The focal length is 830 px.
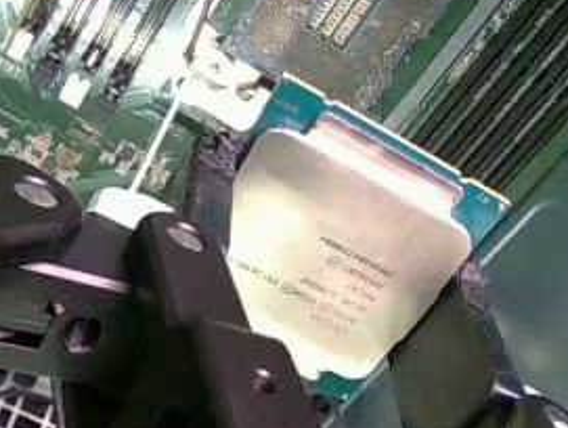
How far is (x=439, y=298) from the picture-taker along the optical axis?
0.152 meters

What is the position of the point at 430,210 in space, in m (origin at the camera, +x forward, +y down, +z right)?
(0.144, 0.000, 0.025)

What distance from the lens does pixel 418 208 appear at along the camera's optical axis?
0.143 meters

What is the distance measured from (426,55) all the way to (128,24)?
0.093 metres

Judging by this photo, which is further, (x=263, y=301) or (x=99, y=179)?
(x=99, y=179)

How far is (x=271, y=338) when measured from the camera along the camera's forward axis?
0.305ft

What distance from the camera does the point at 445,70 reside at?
0.884 ft

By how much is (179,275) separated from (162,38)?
0.175 meters

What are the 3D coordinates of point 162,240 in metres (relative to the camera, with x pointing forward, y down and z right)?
(0.109, 0.004, -0.016)

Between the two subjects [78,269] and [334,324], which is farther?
[334,324]

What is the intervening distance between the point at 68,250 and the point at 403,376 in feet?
0.234

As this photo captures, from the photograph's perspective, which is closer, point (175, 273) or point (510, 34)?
point (175, 273)

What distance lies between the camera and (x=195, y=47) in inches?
10.41

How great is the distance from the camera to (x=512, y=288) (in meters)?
0.274

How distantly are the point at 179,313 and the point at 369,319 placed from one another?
65 millimetres

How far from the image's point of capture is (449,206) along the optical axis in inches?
5.88

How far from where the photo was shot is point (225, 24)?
0.262m
